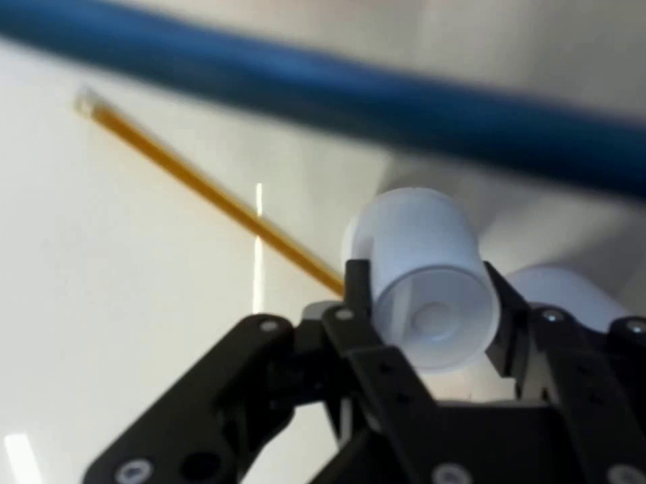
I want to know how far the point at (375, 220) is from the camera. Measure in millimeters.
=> ~180 millimetres
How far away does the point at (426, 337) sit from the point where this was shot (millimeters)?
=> ~152 millimetres
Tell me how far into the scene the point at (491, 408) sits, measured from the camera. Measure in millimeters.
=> ~96 millimetres
